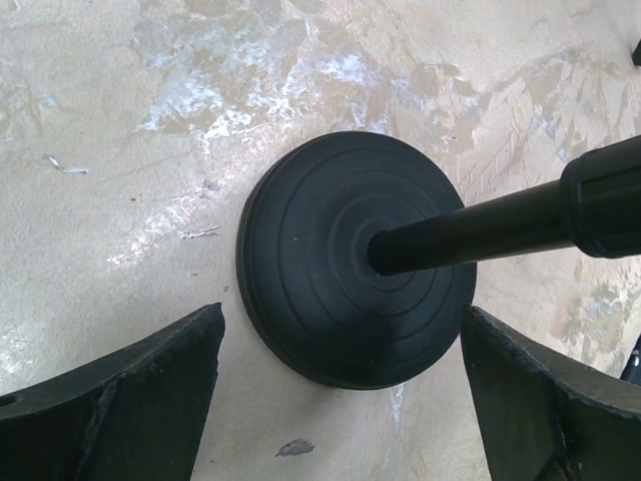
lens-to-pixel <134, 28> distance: 7 in
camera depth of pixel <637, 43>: 12 in
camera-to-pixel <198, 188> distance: 7 in
